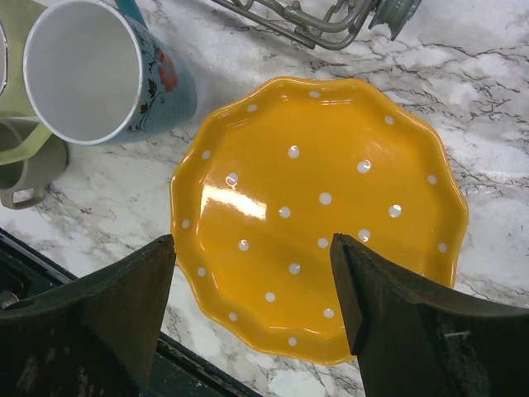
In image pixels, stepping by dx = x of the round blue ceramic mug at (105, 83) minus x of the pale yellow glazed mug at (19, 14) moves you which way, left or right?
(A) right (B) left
A
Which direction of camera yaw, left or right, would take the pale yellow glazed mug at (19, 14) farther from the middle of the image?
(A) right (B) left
A
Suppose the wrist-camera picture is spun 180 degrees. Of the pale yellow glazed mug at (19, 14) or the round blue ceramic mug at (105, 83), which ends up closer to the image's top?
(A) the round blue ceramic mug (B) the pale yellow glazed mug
A
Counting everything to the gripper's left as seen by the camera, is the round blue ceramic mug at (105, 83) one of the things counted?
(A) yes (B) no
A
